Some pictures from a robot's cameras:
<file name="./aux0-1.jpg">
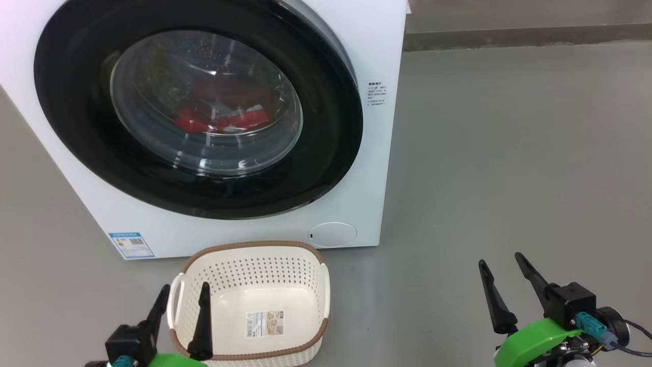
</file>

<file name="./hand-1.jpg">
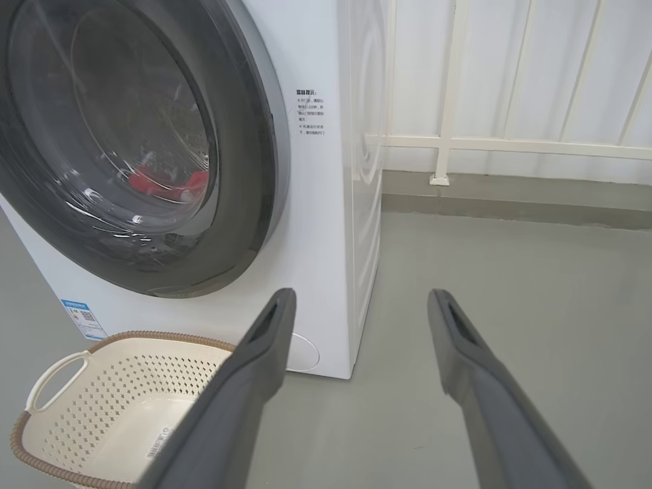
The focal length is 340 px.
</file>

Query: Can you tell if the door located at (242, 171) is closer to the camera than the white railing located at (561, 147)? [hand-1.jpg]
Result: Yes
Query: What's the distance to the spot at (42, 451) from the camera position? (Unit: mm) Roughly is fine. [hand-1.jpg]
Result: 442
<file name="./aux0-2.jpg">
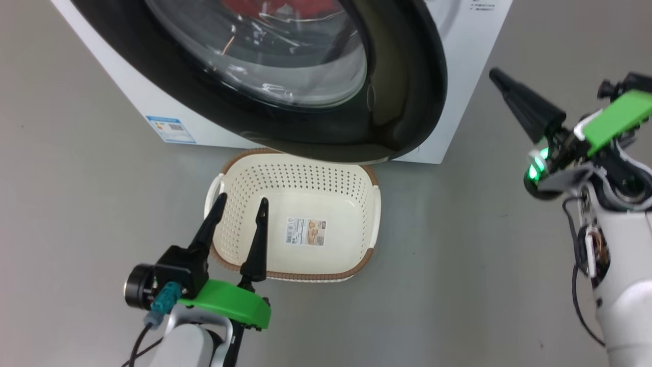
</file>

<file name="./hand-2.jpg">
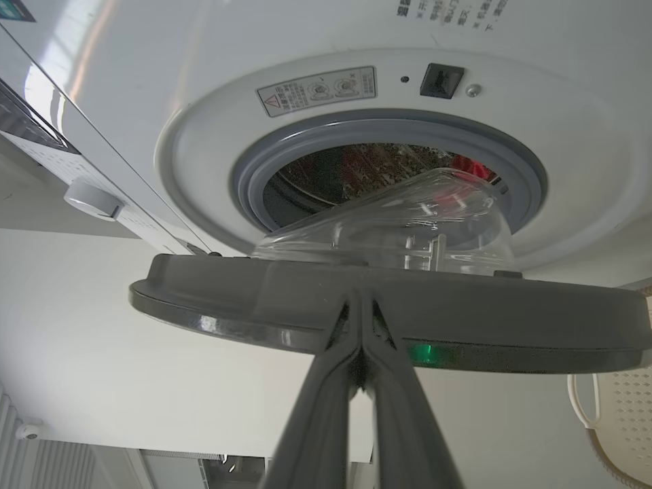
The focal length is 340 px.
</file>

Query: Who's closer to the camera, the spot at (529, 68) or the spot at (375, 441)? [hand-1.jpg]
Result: spot at (375, 441)
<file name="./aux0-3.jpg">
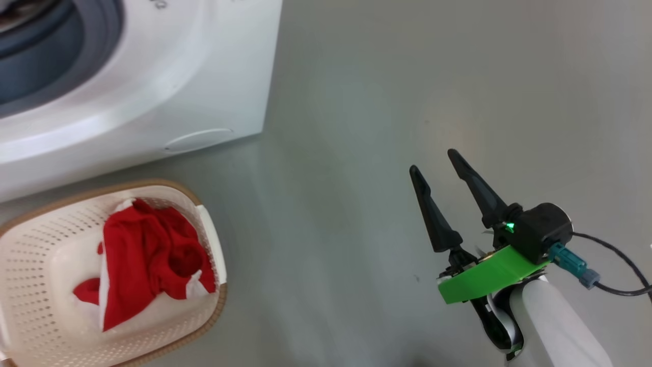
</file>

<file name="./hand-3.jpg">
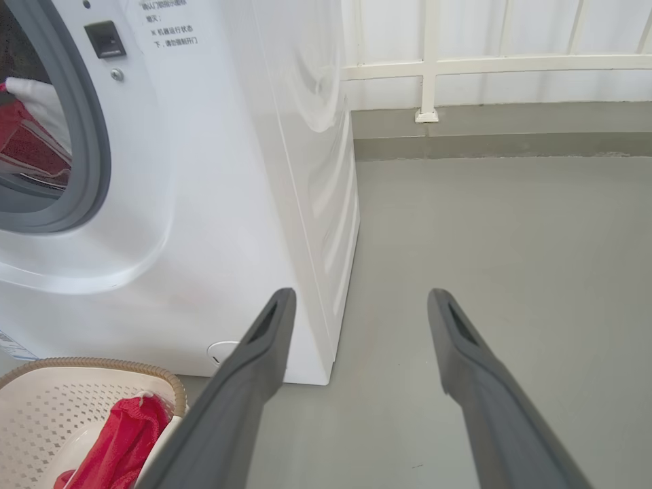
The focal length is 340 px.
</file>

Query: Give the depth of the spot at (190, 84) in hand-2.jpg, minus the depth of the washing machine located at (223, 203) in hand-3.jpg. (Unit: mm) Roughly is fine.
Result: -87
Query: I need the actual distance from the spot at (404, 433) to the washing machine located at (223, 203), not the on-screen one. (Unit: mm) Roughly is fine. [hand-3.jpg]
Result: 347
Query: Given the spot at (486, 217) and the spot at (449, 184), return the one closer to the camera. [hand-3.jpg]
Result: spot at (486, 217)
